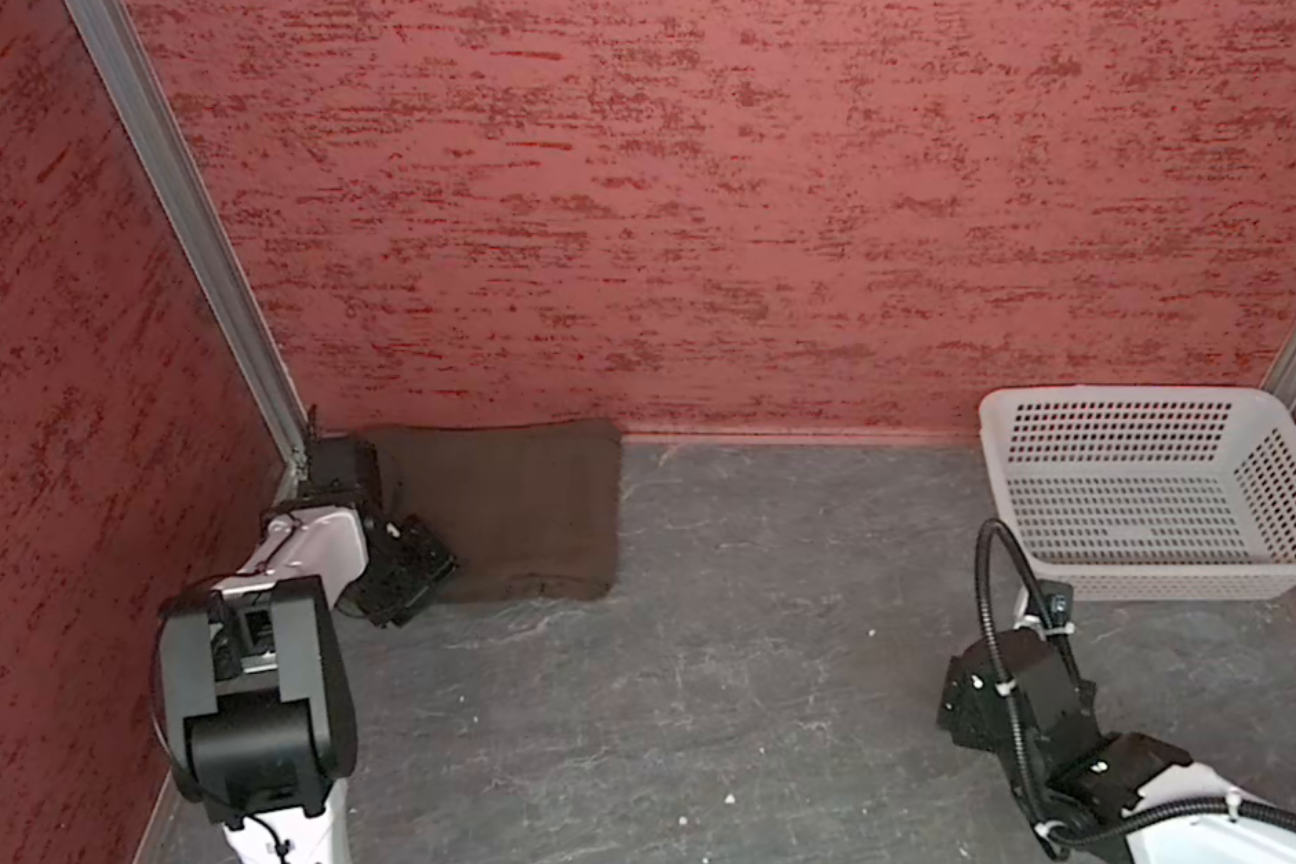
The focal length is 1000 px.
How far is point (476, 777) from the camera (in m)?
0.955
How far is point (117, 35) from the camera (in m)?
0.871
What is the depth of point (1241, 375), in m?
1.199
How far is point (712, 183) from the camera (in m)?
0.996
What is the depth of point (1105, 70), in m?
0.911
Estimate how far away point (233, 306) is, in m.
1.091
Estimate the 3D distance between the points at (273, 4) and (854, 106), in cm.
52.1
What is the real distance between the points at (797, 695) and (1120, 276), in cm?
57.2
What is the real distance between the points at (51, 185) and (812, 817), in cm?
85.1
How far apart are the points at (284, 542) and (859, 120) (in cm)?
63.8
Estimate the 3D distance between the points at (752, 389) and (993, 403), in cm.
28.6
